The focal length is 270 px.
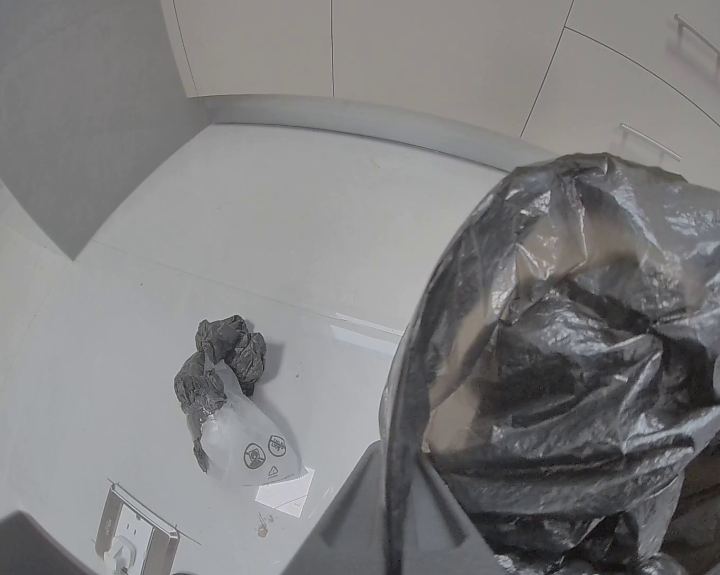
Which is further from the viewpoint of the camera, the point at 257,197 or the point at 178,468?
the point at 257,197

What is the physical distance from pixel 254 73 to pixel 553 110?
23.63 inches

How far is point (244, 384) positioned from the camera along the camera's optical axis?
11.31 inches

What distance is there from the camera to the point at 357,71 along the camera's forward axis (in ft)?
1.441

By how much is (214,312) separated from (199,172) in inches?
14.98

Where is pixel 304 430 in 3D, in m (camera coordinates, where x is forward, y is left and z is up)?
(0.280, 0.065, -0.159)

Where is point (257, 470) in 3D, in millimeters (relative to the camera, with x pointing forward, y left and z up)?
(212, 97, -164)

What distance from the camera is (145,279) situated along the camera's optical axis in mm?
395

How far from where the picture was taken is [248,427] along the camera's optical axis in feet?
0.740

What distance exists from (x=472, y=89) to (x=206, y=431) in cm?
61.3

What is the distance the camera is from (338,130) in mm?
621

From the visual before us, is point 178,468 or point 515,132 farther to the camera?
point 515,132

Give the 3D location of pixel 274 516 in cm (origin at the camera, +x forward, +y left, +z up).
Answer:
(22.7, 9.8, -24.0)

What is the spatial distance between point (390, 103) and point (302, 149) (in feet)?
0.717

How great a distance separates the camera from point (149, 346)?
0.333m

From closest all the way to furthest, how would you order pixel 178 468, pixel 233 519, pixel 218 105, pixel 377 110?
pixel 233 519 → pixel 178 468 → pixel 377 110 → pixel 218 105

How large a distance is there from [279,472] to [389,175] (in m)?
0.523

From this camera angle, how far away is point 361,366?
0.322 meters

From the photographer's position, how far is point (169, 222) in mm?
465

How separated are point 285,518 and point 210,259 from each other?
0.377 metres

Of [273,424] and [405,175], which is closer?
[273,424]

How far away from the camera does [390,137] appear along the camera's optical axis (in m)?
0.594

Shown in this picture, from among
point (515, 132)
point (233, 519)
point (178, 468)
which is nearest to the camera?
point (233, 519)
